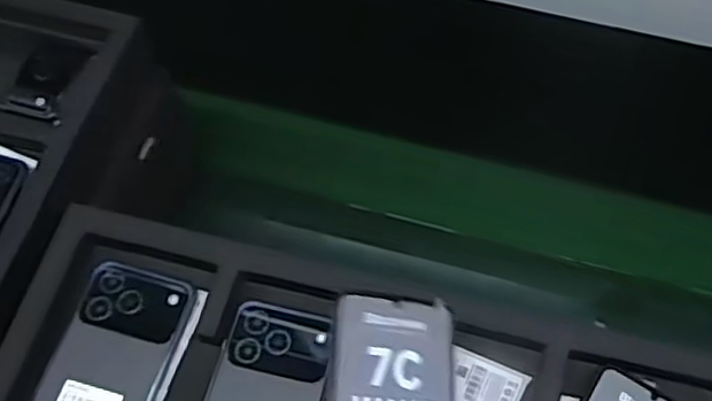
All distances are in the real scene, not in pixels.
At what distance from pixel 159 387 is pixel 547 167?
1.953ft

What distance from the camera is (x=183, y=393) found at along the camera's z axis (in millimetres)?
506

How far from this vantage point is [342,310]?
0.442 meters

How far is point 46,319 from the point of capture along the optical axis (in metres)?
0.516

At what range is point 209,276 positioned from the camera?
529 millimetres

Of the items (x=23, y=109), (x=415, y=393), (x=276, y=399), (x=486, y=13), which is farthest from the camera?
(x=486, y=13)

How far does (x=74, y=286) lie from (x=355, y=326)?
0.216m

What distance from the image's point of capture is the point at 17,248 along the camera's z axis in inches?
22.67

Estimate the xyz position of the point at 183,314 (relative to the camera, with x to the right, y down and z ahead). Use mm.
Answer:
(-119, 80, 522)

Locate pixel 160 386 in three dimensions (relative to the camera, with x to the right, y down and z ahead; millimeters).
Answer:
(-131, 126, 503)

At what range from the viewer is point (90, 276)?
53.3cm

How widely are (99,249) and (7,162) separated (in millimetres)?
130

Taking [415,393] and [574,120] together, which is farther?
[574,120]

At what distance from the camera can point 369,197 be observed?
37.39 inches

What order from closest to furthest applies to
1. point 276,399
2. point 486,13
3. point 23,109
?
1. point 276,399
2. point 23,109
3. point 486,13

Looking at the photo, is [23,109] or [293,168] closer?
[23,109]

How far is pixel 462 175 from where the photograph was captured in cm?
94.4

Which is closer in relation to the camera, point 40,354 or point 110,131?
point 40,354

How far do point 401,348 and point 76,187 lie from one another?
33.2 cm

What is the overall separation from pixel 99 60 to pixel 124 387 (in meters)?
0.294

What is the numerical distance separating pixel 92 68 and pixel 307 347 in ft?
1.080

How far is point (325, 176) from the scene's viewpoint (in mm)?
929

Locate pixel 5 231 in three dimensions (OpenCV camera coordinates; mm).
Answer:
(-269, 25, 591)
